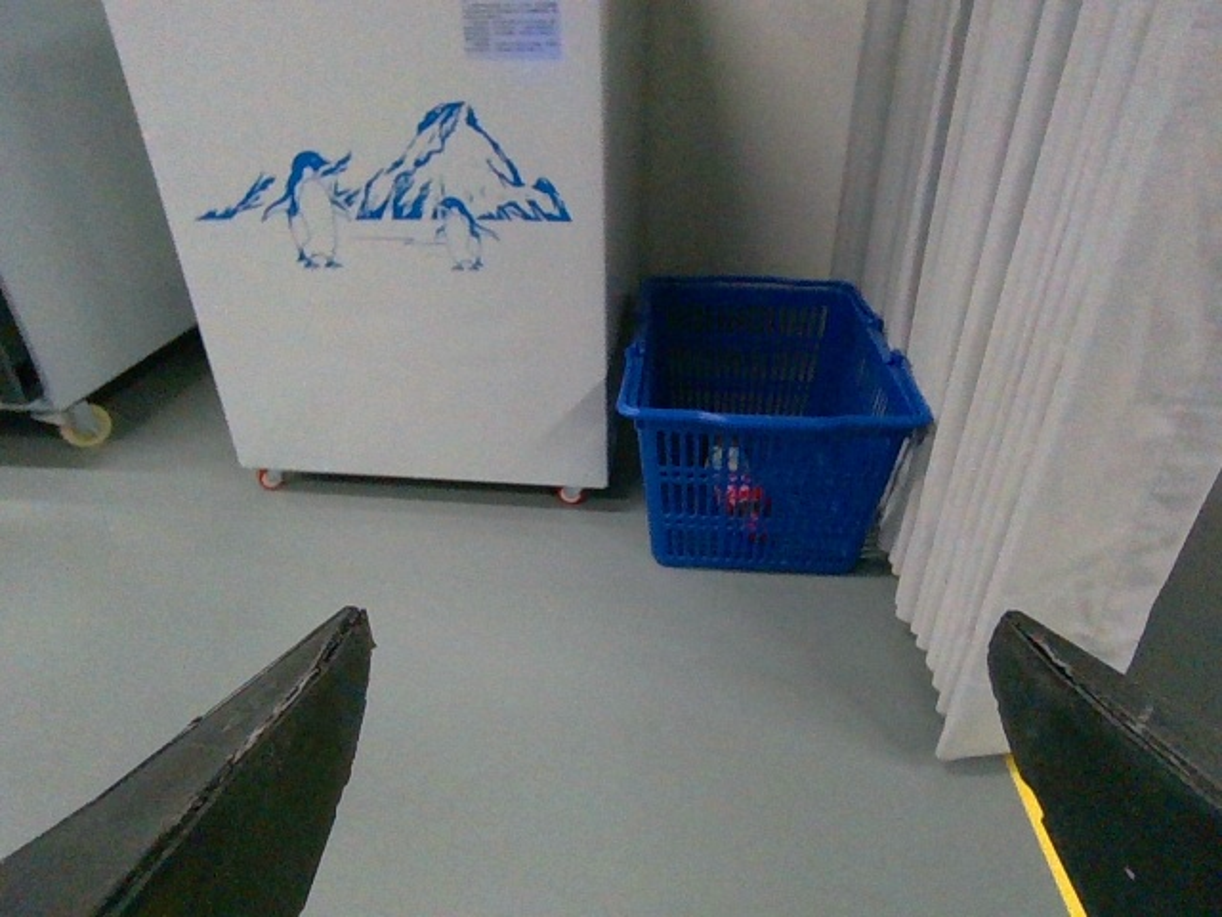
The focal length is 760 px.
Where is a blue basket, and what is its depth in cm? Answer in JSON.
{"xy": [770, 400], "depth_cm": 117.5}
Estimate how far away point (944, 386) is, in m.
0.77
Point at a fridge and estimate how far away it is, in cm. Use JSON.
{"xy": [396, 182], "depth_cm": 81.6}
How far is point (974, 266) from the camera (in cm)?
69.4
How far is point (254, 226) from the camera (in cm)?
85.4
